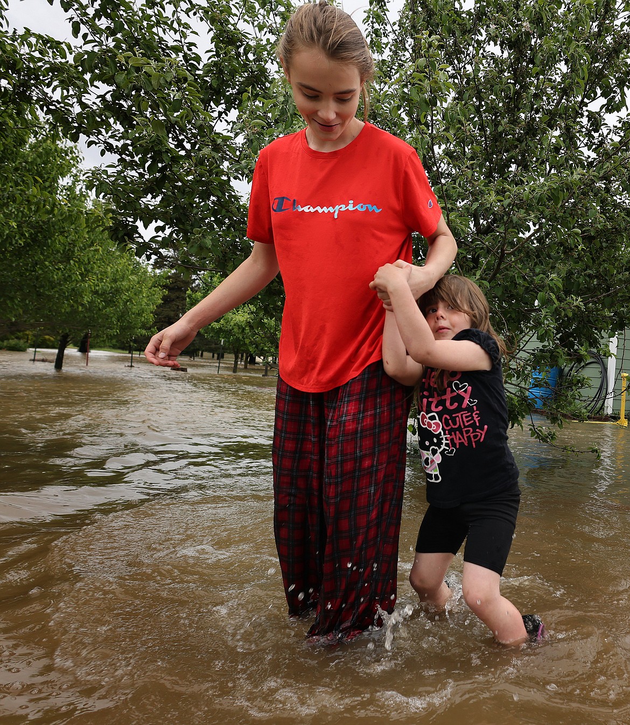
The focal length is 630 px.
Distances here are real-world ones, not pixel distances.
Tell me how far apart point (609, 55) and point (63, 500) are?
531cm

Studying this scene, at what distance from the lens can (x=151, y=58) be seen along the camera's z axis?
15.2 feet

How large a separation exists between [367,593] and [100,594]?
1298 millimetres

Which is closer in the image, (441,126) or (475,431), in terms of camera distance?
(475,431)

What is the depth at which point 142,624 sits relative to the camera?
93.4 inches

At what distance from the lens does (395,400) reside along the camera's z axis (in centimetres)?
204

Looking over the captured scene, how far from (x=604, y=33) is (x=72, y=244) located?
12.2 meters

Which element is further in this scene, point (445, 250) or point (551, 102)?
point (551, 102)

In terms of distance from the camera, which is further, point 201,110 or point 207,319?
point 201,110

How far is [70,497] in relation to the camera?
15.0 ft

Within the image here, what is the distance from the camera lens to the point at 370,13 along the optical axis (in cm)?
555

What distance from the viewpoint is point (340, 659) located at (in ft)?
6.54

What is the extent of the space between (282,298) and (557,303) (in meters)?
2.21

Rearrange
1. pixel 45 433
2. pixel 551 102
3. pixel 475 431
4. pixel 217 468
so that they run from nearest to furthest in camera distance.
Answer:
1. pixel 475 431
2. pixel 551 102
3. pixel 217 468
4. pixel 45 433

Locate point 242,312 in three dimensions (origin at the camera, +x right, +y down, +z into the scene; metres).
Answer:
(-0.72, -0.49, 6.25)

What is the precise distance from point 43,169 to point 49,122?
6.52 m

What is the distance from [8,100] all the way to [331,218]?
4.51 meters

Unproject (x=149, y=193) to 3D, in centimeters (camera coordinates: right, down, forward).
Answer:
(-126, -129, 480)

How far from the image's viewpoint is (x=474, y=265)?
192 inches

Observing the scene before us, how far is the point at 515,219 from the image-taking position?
4.19 metres

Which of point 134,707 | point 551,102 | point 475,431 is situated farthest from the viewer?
point 551,102

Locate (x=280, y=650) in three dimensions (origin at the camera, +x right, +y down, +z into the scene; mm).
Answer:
(-113, 956, 2094)

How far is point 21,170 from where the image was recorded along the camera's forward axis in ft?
28.1
